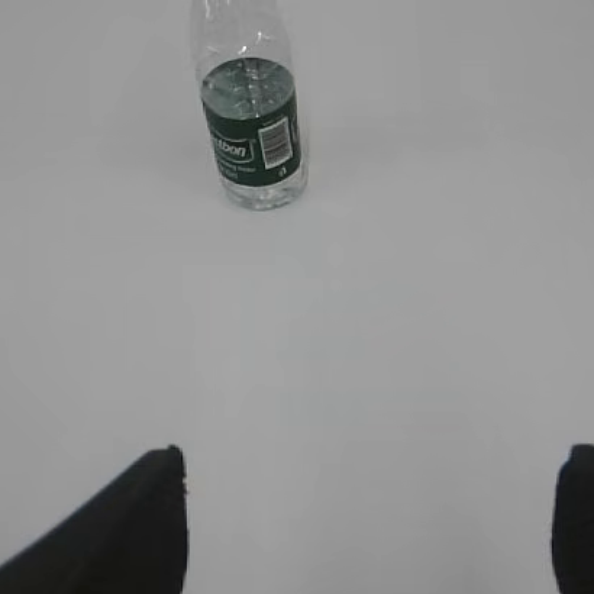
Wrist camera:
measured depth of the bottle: 42.0 cm
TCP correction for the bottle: 6.1 cm to the left, 1.2 cm up
